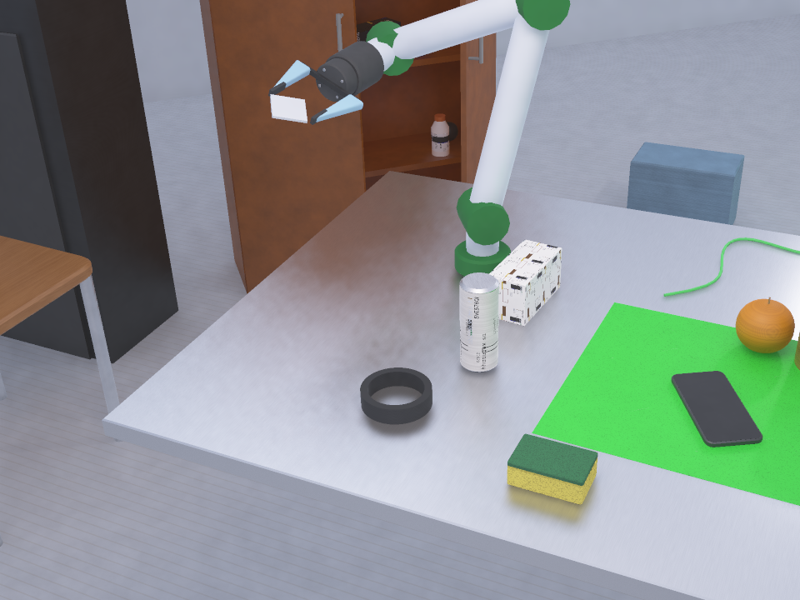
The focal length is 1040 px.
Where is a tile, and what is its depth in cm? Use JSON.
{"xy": [288, 108], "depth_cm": 149.9}
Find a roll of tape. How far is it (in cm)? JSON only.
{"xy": [396, 411], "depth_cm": 133.7}
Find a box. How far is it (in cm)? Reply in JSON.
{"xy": [527, 280], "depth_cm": 151.6}
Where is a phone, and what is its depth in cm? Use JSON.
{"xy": [716, 409], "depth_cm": 133.6}
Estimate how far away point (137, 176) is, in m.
2.60
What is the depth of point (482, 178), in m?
1.60
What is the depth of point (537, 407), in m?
1.37
